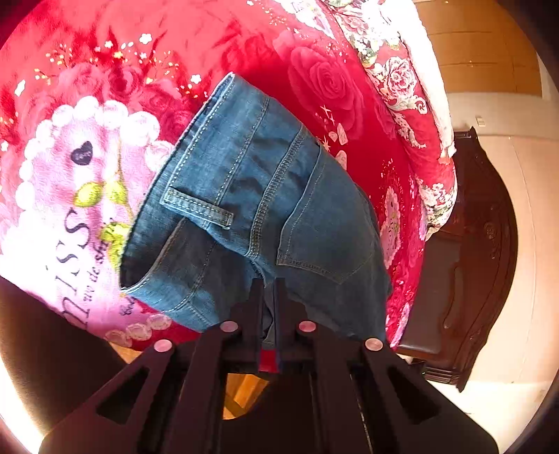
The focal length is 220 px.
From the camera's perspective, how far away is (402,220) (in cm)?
60.6

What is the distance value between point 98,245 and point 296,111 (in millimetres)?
257

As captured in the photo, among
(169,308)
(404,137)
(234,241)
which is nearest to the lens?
(169,308)

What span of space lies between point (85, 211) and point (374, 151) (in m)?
0.512

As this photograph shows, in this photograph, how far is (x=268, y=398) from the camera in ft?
0.975

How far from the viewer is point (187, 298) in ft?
0.444

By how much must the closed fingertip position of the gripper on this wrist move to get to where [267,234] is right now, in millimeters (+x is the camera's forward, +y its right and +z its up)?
(53, -2, 31)

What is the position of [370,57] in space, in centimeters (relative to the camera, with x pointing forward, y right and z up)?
(39.4, 27.0, 46.6)

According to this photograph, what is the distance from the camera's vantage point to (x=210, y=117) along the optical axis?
145mm

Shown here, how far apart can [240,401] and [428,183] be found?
1.241 metres

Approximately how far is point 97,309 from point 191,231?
0.330 feet

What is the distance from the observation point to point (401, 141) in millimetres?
620

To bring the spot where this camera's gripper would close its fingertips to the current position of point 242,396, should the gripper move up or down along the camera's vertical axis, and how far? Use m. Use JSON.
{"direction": "down", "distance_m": 0.686}

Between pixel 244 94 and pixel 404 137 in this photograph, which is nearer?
pixel 244 94

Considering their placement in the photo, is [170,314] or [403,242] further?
[403,242]

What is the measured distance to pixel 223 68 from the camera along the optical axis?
0.557 feet

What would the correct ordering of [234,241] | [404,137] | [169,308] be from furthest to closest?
1. [404,137]
2. [234,241]
3. [169,308]

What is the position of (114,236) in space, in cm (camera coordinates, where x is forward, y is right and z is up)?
(12.4, -11.1, -0.5)

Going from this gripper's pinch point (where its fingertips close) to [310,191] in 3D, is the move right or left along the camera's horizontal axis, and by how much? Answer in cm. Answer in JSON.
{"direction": "right", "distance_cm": 3.7}

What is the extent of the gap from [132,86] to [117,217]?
10.7 centimetres

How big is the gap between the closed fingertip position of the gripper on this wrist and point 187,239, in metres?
0.068

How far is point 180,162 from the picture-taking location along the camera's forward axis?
14.4cm

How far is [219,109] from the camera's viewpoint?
0.473 feet

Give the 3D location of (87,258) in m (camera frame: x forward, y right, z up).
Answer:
(0.108, -0.127, -0.020)

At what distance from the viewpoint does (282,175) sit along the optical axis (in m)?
0.181

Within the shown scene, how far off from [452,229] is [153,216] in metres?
1.515
